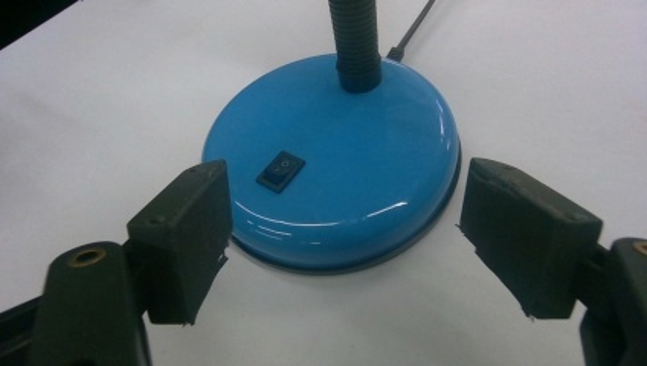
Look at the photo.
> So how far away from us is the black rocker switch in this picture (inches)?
6.3 in
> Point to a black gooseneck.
(354, 38)
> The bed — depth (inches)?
There isn't a bed in this view.
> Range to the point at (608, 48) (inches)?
8.1 in
